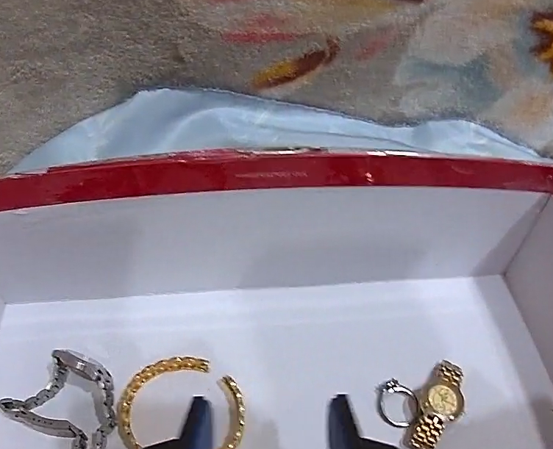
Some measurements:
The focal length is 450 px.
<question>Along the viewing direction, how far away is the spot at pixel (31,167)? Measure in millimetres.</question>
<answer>268</answer>
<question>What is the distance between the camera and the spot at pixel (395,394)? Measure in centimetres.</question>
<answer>20.7</answer>
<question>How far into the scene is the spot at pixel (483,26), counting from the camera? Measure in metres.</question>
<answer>0.253</answer>
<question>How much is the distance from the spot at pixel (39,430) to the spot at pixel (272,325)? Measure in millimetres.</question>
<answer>132</answer>
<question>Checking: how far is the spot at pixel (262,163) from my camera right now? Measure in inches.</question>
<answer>7.6</answer>
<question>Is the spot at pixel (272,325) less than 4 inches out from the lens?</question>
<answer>nope</answer>
